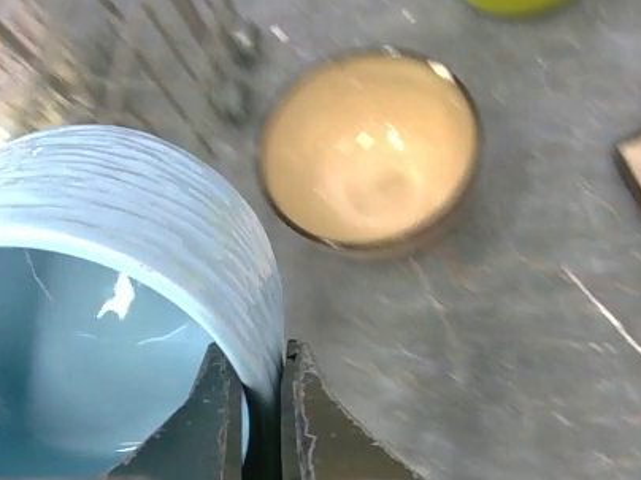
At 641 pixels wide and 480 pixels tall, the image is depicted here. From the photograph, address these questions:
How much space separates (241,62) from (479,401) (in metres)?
0.30

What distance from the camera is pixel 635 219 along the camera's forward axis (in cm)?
41.2

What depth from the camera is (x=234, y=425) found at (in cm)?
9.5

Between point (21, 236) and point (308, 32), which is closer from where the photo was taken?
point (21, 236)

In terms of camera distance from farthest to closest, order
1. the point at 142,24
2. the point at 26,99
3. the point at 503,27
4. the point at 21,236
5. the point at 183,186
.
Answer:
the point at 142,24
the point at 503,27
the point at 26,99
the point at 183,186
the point at 21,236

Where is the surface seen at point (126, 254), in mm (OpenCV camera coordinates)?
(-31, 2, 106)

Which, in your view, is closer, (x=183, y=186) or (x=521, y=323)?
(x=183, y=186)

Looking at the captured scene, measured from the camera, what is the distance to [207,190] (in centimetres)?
14.4

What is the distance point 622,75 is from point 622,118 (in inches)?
1.22

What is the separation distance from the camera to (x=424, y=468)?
0.39m

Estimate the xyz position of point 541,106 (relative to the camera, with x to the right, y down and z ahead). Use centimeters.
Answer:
(14.1, -8.5, 45.5)

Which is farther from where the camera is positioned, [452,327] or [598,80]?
[598,80]

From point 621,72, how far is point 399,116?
14.4 centimetres

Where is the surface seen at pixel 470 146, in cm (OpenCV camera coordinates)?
(8.1, -5.1, 38.5)

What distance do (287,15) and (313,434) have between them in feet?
1.61

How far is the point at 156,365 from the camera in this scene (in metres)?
0.17

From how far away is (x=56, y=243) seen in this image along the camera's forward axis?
10.4 centimetres

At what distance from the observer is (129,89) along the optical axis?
1.793ft

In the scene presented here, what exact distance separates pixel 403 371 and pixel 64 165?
0.31 meters

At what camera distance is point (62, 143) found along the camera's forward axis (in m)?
0.14

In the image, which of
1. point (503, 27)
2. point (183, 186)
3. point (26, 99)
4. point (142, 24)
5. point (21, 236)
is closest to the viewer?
point (21, 236)

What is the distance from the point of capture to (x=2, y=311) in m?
0.16

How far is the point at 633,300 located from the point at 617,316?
0.042ft
